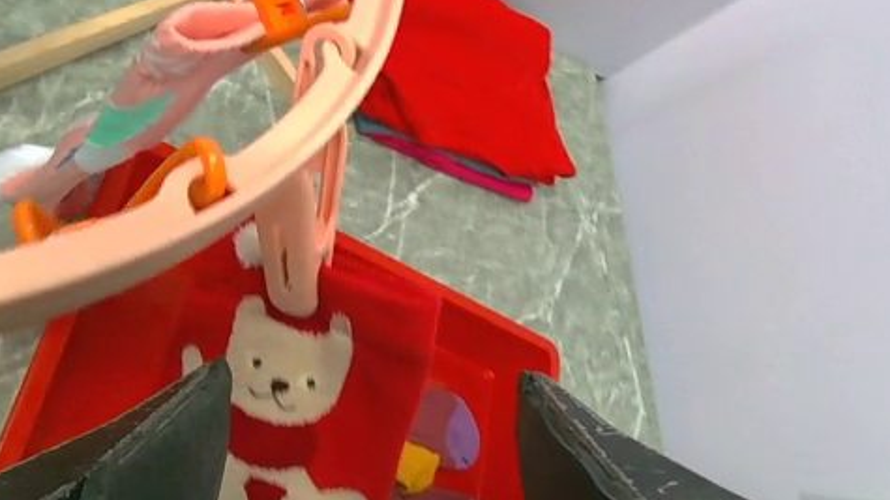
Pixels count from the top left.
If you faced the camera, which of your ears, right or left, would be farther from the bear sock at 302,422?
Left.

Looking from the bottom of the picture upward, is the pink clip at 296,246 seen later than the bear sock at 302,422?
Yes.

